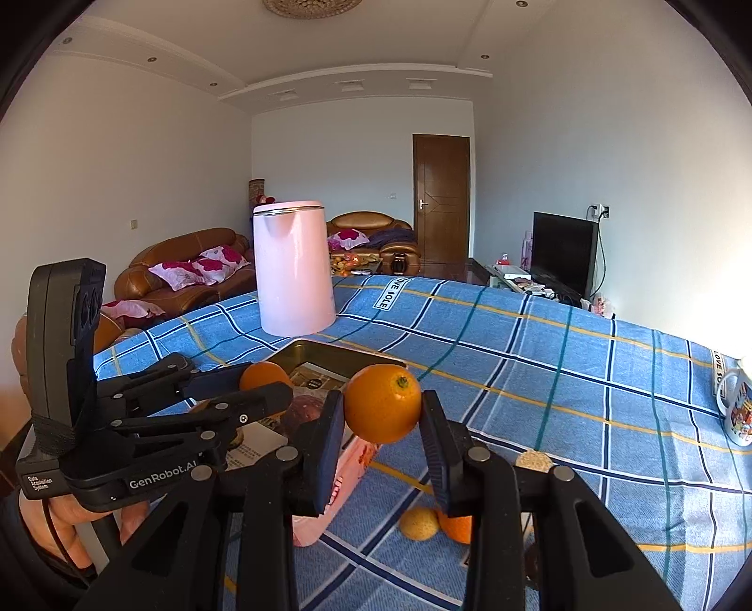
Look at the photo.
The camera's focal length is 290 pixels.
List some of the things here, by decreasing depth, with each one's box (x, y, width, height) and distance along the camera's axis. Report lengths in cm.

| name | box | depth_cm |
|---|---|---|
| brown wooden door | [413, 134, 57, 130] | 383.2 |
| pink floral pillow | [327, 228, 42, 23] | 346.6 |
| brown leather sofa | [327, 211, 94, 65] | 332.5 |
| pink floral pillow | [199, 245, 50, 28] | 262.9 |
| pink floral pillow | [192, 258, 42, 27] | 225.2 |
| pink floral pillow | [149, 262, 57, 29] | 187.4 |
| brown leather sofa | [114, 228, 142, 90] | 168.2 |
| black television | [530, 212, 69, 87] | 147.1 |
| pink kettle | [253, 201, 83, 136] | 44.2 |

